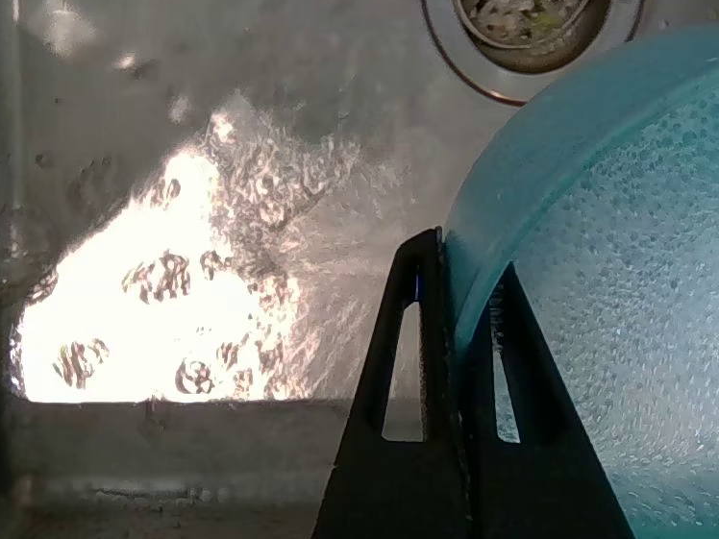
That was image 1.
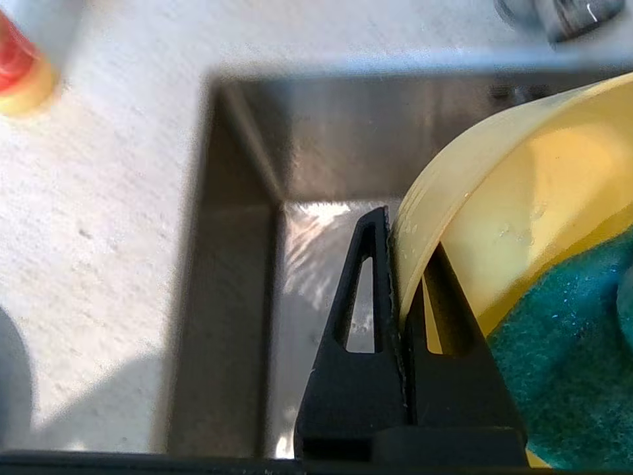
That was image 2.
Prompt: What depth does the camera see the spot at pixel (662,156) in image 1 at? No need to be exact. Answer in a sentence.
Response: The depth of the spot at pixel (662,156) in image 1 is 13cm.

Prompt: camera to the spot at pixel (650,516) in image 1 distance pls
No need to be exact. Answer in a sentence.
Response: Measured from the camera, the spot at pixel (650,516) in image 1 is 13cm away.

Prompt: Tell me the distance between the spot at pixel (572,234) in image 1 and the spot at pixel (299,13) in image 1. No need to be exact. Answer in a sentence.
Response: Measured point to point, the spot at pixel (572,234) in image 1 and the spot at pixel (299,13) in image 1 are 19cm apart.

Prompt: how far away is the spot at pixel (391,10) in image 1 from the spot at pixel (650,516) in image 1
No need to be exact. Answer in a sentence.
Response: In the real scene, the spot at pixel (650,516) in image 1 and the spot at pixel (391,10) in image 1 are separated by 23cm, point to point.

